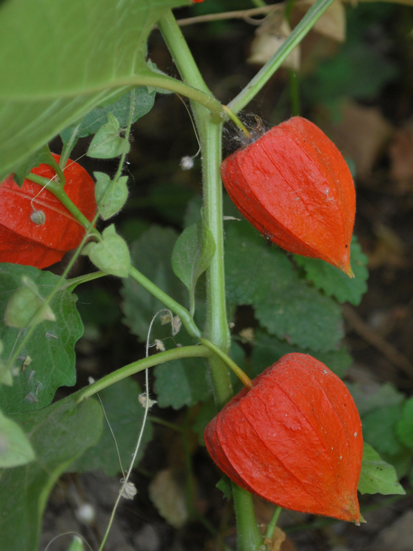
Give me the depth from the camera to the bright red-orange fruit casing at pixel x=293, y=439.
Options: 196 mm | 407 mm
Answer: 196 mm
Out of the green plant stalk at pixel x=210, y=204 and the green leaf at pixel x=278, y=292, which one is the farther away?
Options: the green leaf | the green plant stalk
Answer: the green leaf
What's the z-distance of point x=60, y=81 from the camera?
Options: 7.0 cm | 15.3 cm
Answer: 15.3 cm
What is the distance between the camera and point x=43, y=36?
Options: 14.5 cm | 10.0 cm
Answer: 14.5 cm
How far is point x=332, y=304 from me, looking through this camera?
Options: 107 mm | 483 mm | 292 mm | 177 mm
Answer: 292 mm
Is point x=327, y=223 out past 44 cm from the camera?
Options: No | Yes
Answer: No
